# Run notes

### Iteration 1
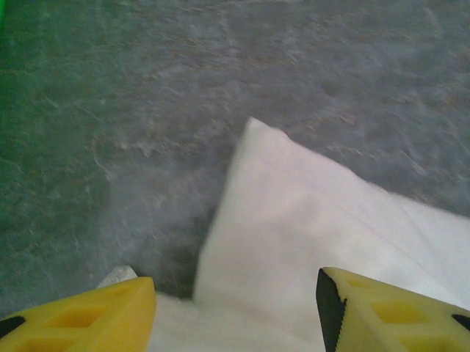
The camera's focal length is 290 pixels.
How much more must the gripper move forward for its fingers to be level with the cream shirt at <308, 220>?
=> Approx. 4.2 centimeters
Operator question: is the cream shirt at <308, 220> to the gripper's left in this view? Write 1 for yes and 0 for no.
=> 0

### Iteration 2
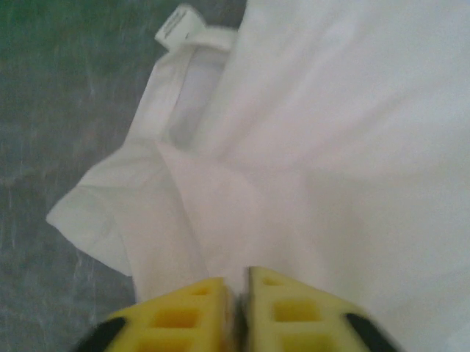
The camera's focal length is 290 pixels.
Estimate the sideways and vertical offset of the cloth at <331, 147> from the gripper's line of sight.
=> Right 4.5 centimeters, then up 2.6 centimeters

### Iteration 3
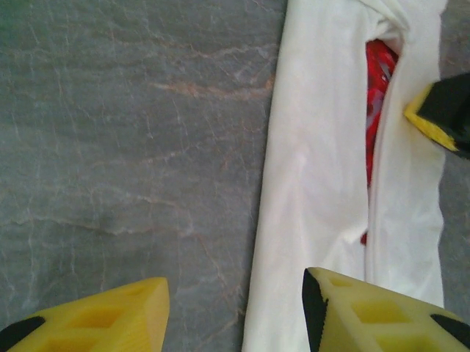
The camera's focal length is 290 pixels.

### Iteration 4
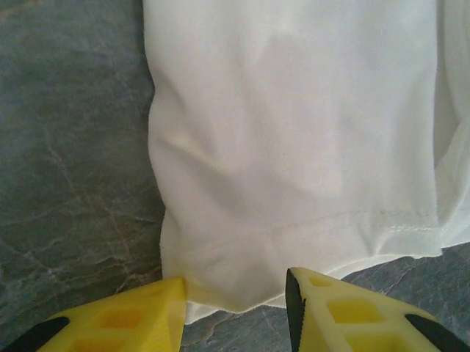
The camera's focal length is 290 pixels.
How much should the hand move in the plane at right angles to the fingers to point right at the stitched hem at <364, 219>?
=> Right 5.7 centimeters, then up 0.0 centimeters
